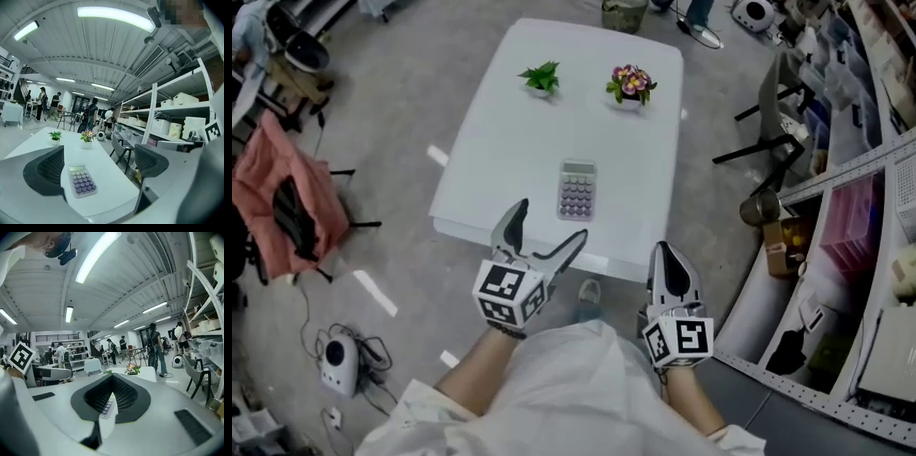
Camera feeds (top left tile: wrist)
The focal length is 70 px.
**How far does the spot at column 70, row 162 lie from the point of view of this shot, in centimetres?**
26.6

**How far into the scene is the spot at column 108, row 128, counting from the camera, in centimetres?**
372.5

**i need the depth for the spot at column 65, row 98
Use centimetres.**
412.8

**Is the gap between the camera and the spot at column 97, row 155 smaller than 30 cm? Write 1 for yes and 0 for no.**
0

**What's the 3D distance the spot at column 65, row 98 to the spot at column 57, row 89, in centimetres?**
109.7

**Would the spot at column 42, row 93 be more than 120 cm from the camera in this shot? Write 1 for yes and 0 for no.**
1

